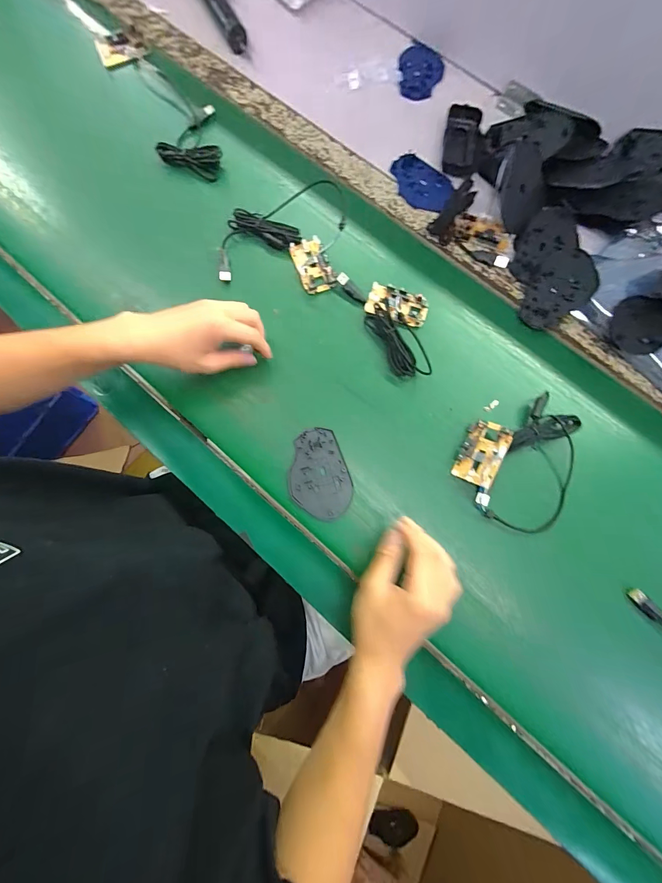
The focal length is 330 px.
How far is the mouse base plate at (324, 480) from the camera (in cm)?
40.3
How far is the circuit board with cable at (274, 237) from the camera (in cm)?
45.2
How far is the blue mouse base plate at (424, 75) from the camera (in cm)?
54.2
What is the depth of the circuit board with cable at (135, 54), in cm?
51.1
